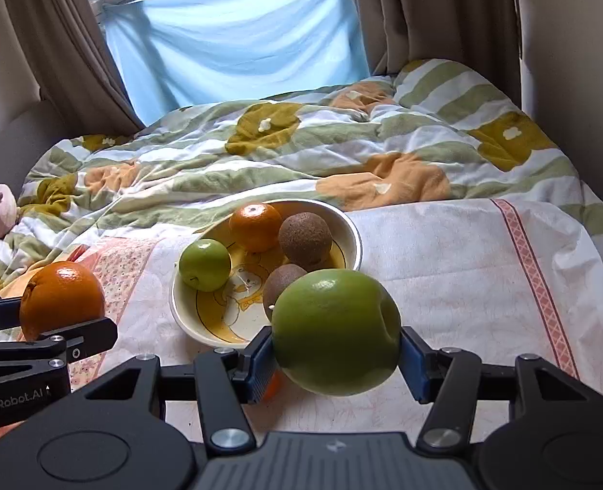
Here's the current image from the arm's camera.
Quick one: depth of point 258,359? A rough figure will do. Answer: Depth: 11 cm.
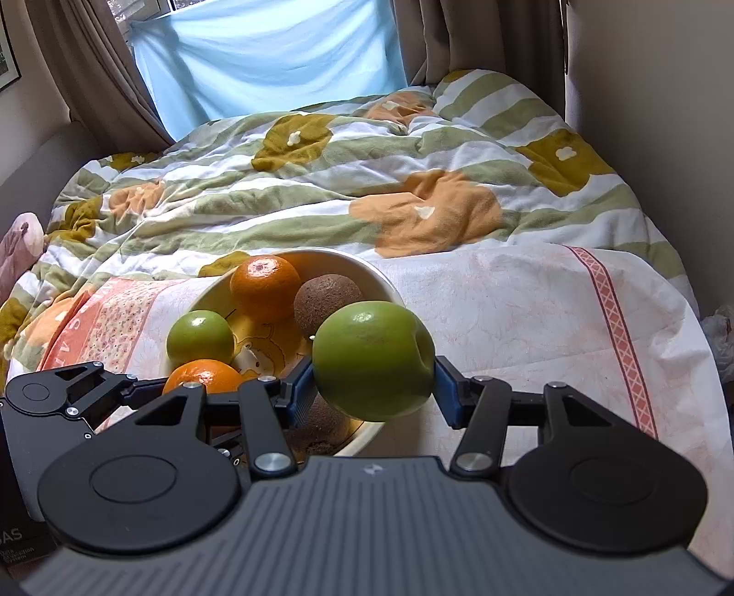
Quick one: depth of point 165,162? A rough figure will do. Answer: Depth: 112 cm.
